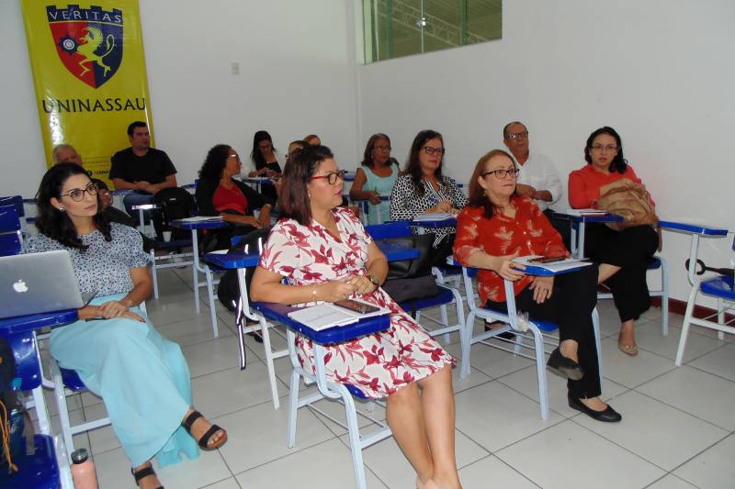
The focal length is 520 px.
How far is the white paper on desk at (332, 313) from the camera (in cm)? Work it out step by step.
Edges: (288, 316), (389, 310)
Physical size ≈ 30.4 cm
Size in pixels = √((389 − 288)² + (316 − 310)²) = 101 px
Distance from the camera = focal length × physical size ÷ size in pixels = 520 × 30.4 ÷ 101 = 156.5 cm
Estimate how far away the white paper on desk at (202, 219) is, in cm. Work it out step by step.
Edges: (176, 220), (221, 219)
Physical size ≈ 30.9 cm
Size in pixels = √((221 − 176)² + (220 − 219)²) = 45 px
Distance from the camera = focal length × physical size ÷ size in pixels = 520 × 30.9 ÷ 45 = 357.1 cm
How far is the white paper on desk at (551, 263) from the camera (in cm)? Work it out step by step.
Edges: (512, 260), (591, 264)
Physical size ≈ 31.8 cm
Size in pixels = √((591 − 512)² + (264 − 260)²) = 79 px
Distance from the camera = focal length × physical size ÷ size in pixels = 520 × 31.8 ÷ 79 = 209.3 cm
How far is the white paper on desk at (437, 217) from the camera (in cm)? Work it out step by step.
Edges: (414, 217), (456, 216)
Physical size ≈ 24.9 cm
Size in pixels = √((456 − 414)² + (217 − 216)²) = 42 px
Distance from the camera = focal length × physical size ÷ size in pixels = 520 × 24.9 ÷ 42 = 308.3 cm
